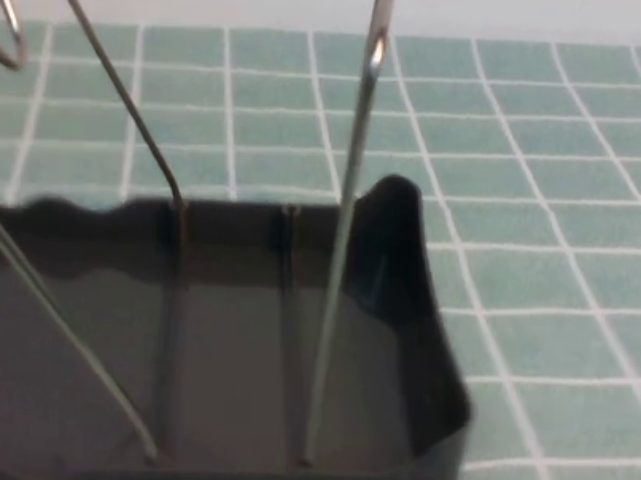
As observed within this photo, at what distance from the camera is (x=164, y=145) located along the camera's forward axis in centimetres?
53.7

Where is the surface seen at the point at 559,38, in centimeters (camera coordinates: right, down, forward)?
(17.0, -14.3, 70.2)

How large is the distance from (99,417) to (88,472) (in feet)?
0.175

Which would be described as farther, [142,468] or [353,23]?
[353,23]

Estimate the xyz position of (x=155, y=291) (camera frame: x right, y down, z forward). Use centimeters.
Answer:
(-7.8, 2.4, 45.1)

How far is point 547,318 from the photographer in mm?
465

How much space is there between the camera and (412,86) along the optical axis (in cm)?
63.0

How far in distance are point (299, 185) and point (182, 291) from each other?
0.353ft

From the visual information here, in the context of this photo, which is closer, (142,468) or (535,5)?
(142,468)

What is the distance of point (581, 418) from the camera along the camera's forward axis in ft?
1.358

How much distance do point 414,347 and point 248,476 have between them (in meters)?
0.114

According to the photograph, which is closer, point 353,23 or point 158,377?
point 158,377

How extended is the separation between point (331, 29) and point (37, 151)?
233 mm

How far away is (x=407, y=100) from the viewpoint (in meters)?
0.616

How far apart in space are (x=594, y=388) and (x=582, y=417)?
0.064 ft

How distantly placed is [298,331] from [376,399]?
53mm

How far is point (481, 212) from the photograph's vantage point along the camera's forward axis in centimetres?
53.0

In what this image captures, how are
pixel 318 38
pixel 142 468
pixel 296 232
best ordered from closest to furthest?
pixel 142 468, pixel 296 232, pixel 318 38

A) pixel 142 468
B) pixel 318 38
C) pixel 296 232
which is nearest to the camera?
pixel 142 468

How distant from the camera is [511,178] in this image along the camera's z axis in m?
0.559

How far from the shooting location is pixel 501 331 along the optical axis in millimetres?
453

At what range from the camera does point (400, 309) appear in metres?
0.448

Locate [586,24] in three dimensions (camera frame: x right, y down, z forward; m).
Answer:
(0.187, -0.152, 0.697)
